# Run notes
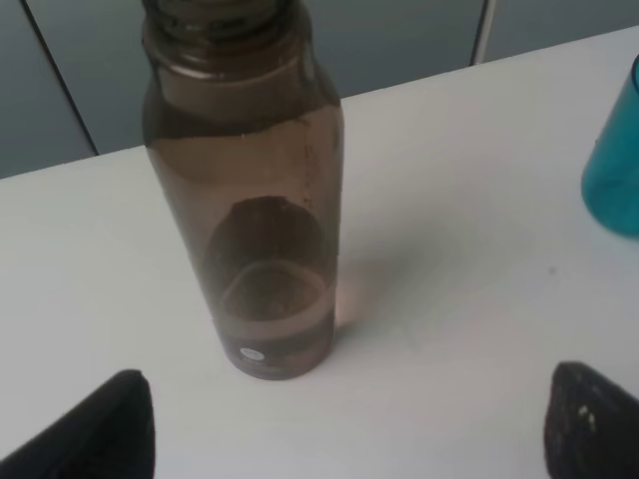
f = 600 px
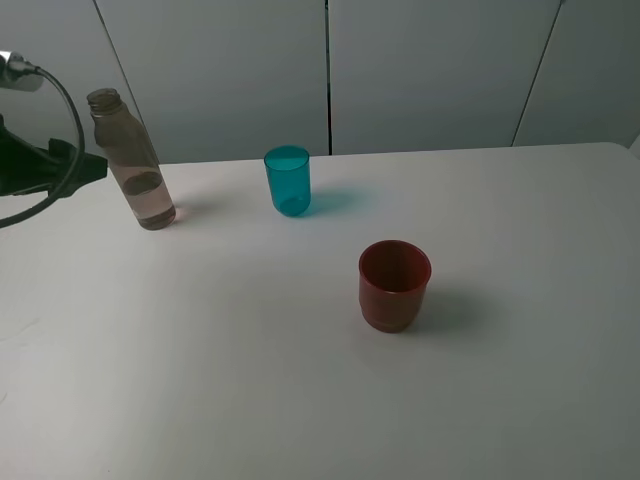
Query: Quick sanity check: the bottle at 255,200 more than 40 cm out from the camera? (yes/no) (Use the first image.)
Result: No
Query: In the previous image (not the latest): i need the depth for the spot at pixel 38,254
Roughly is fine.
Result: About 35 cm
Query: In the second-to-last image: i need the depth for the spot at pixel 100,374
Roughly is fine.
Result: About 31 cm
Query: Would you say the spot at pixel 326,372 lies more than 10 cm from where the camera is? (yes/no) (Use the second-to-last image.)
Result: Yes
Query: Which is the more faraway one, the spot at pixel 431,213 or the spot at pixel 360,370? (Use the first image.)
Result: The spot at pixel 431,213
